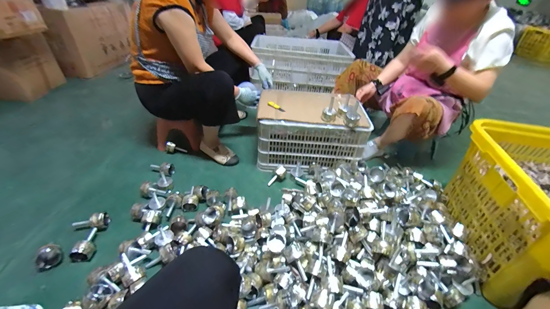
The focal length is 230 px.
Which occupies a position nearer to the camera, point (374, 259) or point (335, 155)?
point (374, 259)

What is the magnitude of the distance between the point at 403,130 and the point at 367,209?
0.514 metres

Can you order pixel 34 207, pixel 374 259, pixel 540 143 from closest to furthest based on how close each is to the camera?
pixel 374 259
pixel 540 143
pixel 34 207

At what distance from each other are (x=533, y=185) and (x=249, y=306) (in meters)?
0.856

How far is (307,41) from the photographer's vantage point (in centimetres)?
188.3

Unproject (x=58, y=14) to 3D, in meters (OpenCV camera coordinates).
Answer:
(-1.582, -1.029, 1.691)

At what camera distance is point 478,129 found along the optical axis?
0.832 m

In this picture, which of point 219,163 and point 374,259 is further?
point 219,163

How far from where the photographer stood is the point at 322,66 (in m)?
1.548

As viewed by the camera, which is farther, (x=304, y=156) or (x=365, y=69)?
(x=365, y=69)

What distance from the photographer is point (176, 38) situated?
948mm

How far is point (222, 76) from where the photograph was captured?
3.298ft

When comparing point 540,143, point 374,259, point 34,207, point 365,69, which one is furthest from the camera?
point 365,69

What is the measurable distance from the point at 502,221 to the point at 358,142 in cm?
54.3

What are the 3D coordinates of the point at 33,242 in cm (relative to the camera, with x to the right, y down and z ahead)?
(-89.8, 32.9, 85.8)

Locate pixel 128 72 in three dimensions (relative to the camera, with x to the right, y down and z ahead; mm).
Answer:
(-1315, -739, 2077)

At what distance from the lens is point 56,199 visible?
106.8 cm

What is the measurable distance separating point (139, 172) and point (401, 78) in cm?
145.6

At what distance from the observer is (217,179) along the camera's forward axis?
3.863 ft

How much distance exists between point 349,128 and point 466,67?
20.52 inches

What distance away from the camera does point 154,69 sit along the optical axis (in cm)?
102.5

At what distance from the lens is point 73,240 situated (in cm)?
85.2

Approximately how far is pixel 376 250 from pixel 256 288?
0.399 m
